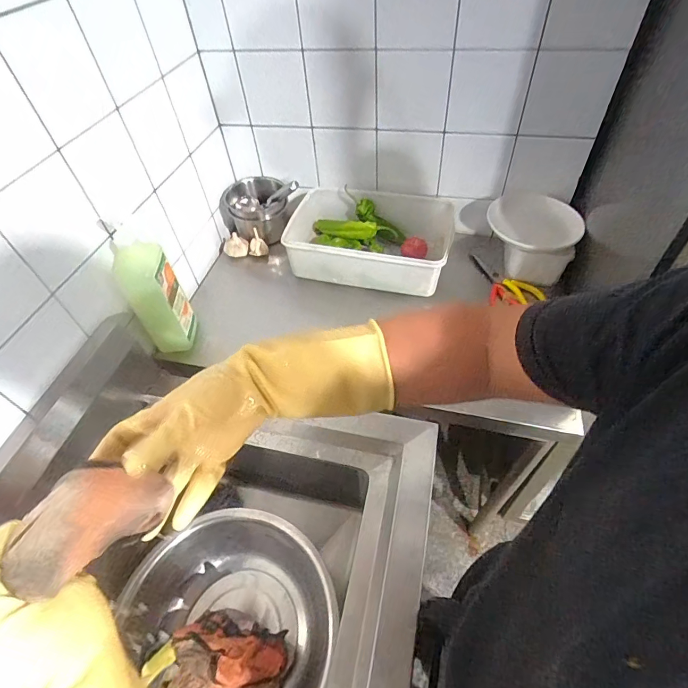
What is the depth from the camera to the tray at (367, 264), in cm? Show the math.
Opposite edges: (286, 226), (450, 250)
Actual span parallel to the image plane ~ 34.0 cm
Apparent span = sqrt((450 - 286)**2 + (250 - 226)**2) = 166 px
Focal length ~ 410 px
Distance from the camera = focal length * actual span / apparent span = 410 * 34.0 / 166 = 84.0 cm
